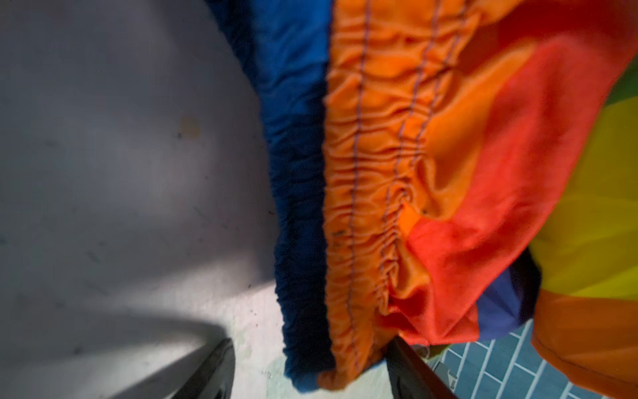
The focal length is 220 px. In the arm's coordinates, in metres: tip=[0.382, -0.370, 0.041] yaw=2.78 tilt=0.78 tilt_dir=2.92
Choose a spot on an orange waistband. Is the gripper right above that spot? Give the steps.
Orange waistband: pixel (362, 173)
Going straight down, the gripper lands at: (309, 344)
Gap right in the image ≈ 0.005 m
Gap up in the image ≈ 0.069 m
Image right, in the arm's axes = (cos(yaw), sin(yaw)) = (cos(2.78), sin(2.78)) = (-0.935, 0.354)
Image up, in the arm's axes = (-sin(yaw), cos(yaw)) = (-0.354, -0.935)
Move = gap right · image right + gap up · image up = 0.005 · (-0.935, 0.354) + 0.069 · (-0.354, -0.935) = (-0.029, -0.063) m
Target = tip + move = (0.382, -0.370) + (-0.029, -0.063) = (0.353, -0.433) m
Distance to move = √((-0.029)² + (-0.063)²) = 0.069 m
Lined up (within 0.02 m)? 0.069 ≥ 0.02, so no
